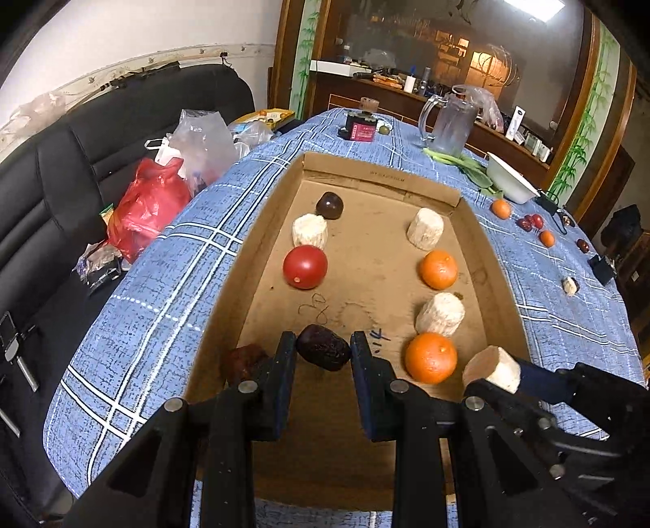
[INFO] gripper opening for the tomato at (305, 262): 3 centimeters
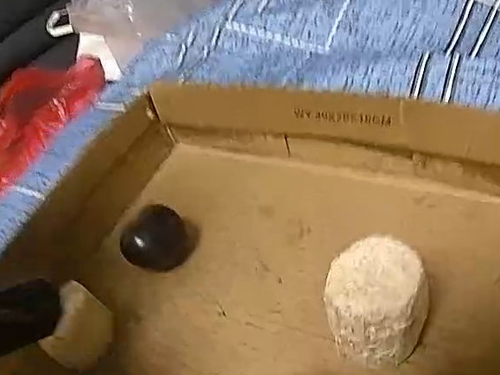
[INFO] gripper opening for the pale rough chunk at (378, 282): 3 centimeters
